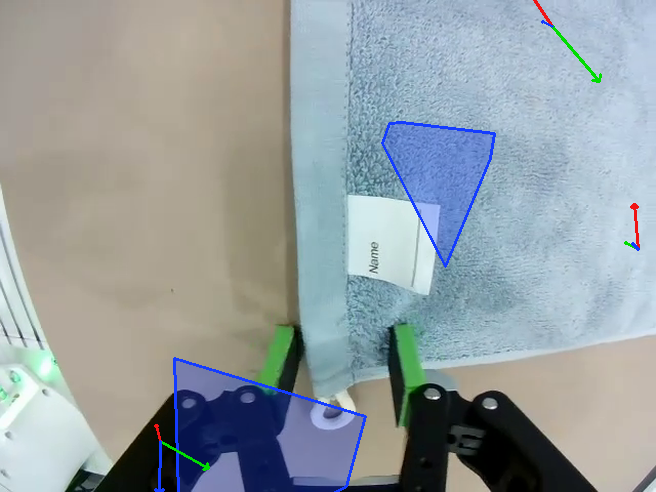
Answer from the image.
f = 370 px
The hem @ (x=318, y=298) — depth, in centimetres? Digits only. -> 14.3
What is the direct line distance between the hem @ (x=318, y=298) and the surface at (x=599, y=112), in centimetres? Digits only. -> 14.1
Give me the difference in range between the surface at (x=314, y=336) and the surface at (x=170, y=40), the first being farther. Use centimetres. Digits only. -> 4.6
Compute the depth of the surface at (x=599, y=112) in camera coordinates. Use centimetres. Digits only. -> 11.7
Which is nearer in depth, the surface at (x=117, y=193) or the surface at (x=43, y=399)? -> surface at (x=117, y=193)
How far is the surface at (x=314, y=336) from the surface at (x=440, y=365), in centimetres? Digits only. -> 6.3
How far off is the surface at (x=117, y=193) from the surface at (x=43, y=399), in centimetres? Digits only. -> 36.1
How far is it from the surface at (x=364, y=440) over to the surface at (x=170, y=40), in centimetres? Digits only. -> 20.4
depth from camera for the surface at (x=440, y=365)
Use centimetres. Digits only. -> 16.4
